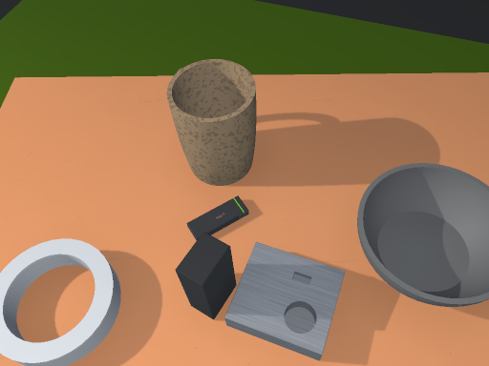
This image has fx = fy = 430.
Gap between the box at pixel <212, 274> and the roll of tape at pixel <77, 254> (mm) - 63 millimeters
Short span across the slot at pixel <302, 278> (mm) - 7 millimeters
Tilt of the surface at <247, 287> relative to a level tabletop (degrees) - 0 degrees
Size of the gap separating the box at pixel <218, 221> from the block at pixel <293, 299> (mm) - 38 millimeters
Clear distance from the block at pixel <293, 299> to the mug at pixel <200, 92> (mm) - 78 millimeters
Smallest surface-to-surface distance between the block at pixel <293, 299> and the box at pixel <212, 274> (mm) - 5 millimeters
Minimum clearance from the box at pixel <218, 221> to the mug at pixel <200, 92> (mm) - 20 millimeters
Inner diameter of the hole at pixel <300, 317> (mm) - 26 millimeters
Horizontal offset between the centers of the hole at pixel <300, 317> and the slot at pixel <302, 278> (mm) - 33 millimeters
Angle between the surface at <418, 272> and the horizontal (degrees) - 0 degrees
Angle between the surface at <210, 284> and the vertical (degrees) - 0 degrees
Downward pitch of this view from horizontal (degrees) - 56 degrees
